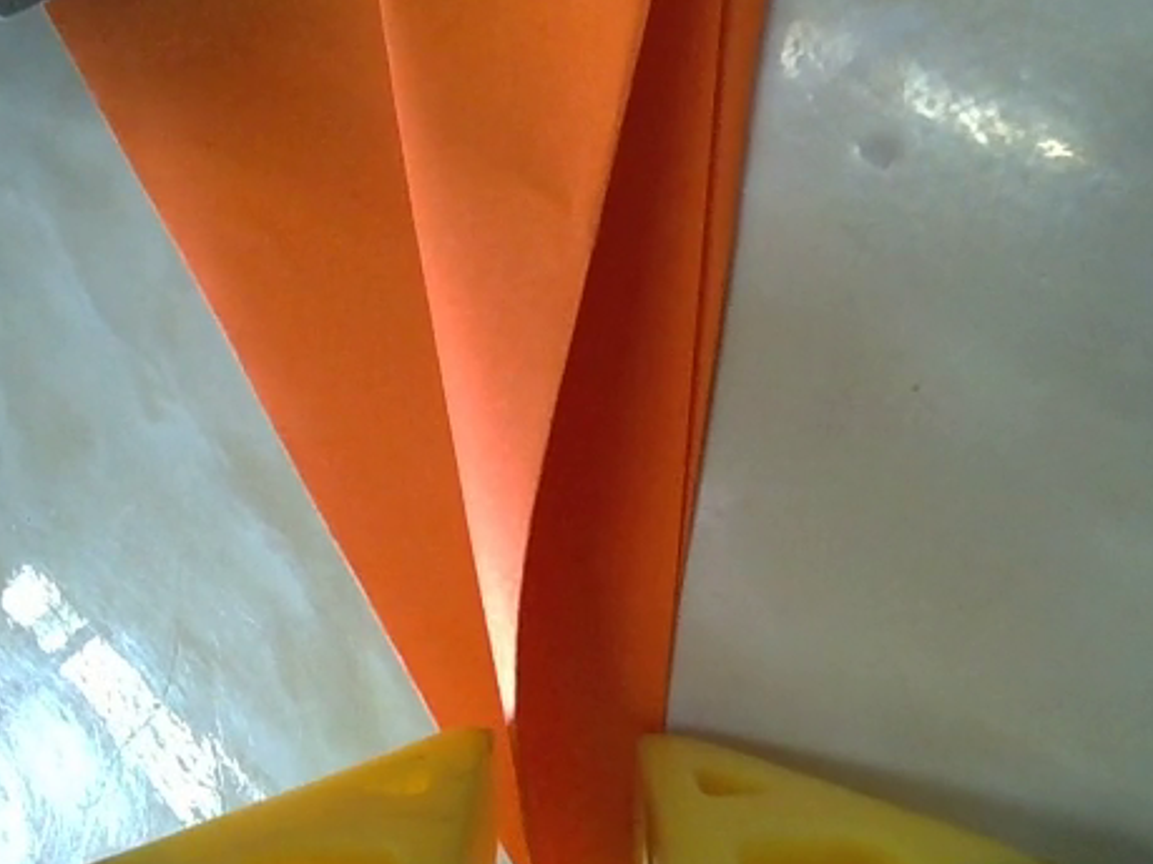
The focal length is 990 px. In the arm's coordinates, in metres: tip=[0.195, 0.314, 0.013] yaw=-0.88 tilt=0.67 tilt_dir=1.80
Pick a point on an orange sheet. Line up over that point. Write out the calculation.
Orange sheet: at (438, 154)
Where the gripper would land: (580, 770)
Offset right in the image ≈ -0.014 m
Offset up in the image ≈ 0.058 m
Image right, in the arm's axes = (cos(yaw), sin(yaw)) = (cos(-0.88), sin(-0.88)) = (0.637, -0.771)
Image up, in the arm's axes = (-sin(yaw), cos(yaw)) = (0.771, 0.637)
Move = offset right · image right + offset up · image up = -0.014 · (0.637, -0.771) + 0.058 · (0.771, 0.637) = (0.036, 0.048) m
New position = tip + move = (0.195, 0.314) + (0.036, 0.048) = (0.231, 0.362) m
Length of the move = √(0.036² + 0.048²) = 0.060 m
Lined up before moving (within 0.02 m)? 0.060 ≥ 0.02, so no
